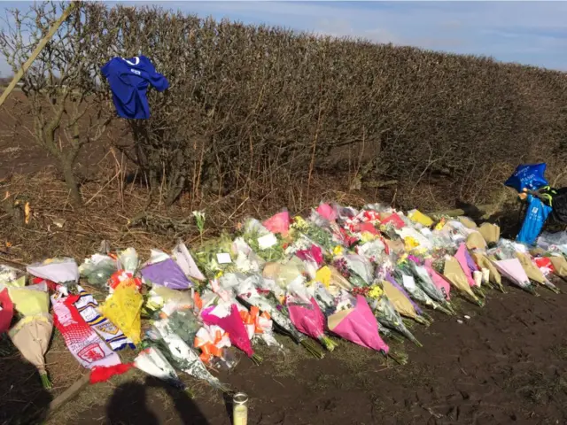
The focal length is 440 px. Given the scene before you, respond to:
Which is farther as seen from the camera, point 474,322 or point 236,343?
point 474,322

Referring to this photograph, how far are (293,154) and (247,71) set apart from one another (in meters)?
1.31

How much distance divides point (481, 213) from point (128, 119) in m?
5.92

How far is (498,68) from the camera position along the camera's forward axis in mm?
8523

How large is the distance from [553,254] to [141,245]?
508 cm

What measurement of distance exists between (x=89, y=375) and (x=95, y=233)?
200 cm

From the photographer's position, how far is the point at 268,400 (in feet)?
9.58

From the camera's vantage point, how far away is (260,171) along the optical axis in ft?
19.7

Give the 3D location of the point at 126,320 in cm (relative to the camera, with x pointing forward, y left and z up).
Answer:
(335, 119, -81)

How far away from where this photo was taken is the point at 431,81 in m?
7.32

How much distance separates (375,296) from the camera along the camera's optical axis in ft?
13.1

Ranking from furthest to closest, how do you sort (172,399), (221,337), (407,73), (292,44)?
(407,73)
(292,44)
(221,337)
(172,399)

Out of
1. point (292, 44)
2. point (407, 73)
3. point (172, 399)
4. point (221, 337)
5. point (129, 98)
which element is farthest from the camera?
point (407, 73)

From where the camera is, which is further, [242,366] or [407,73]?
[407,73]

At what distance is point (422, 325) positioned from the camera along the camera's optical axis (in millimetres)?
4070

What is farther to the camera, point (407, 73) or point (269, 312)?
point (407, 73)

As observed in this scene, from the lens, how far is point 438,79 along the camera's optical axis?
24.3 ft

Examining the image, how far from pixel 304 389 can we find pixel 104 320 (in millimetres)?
1598

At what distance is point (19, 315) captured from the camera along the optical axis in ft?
10.9

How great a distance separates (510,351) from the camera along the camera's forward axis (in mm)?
3742

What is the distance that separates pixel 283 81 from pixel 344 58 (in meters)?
1.28

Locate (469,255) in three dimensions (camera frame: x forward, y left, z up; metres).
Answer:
(5.22, -2.19, -0.50)

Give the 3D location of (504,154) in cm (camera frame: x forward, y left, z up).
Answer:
(863, -429, 113)
